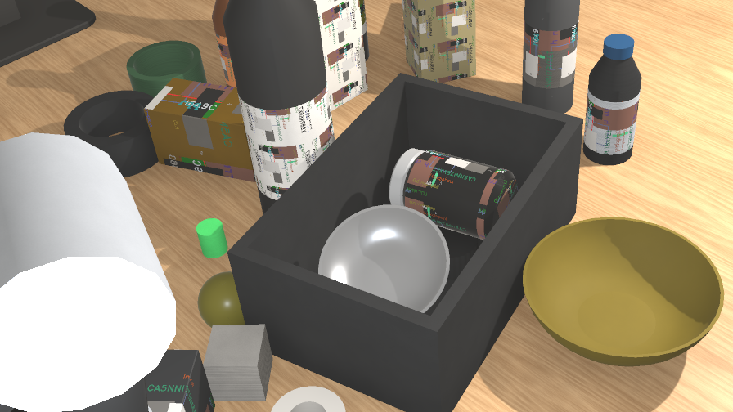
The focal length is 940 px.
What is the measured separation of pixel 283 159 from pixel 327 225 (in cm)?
7.9

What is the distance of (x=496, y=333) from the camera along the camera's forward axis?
845 millimetres

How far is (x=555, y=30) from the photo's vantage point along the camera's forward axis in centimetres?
102.7

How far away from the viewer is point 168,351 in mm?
774

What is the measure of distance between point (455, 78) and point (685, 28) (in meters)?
0.32

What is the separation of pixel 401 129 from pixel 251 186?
184 millimetres

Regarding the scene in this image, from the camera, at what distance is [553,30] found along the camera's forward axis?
102.7 centimetres

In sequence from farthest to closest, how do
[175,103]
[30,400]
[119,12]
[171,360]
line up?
[119,12] > [175,103] > [171,360] > [30,400]

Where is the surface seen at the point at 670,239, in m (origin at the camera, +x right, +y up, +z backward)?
(0.280, -0.031, -0.867)

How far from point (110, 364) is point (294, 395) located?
0.34 meters

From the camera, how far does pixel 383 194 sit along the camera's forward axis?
1000 mm

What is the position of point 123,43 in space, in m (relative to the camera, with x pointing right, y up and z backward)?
(-0.341, 0.227, -1.315)

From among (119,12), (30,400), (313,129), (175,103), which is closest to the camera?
(30,400)

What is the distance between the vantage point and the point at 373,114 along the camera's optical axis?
92.8 centimetres

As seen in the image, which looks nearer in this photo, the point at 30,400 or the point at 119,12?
the point at 30,400

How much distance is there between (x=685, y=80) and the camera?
1135mm

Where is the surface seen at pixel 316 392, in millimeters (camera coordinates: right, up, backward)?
(-43, -159, -800)

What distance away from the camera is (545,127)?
0.91 metres

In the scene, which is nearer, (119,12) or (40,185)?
(40,185)

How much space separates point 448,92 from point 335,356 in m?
0.30

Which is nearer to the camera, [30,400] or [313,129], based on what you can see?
[30,400]

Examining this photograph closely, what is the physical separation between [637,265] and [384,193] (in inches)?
10.74

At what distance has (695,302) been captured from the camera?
83.6cm
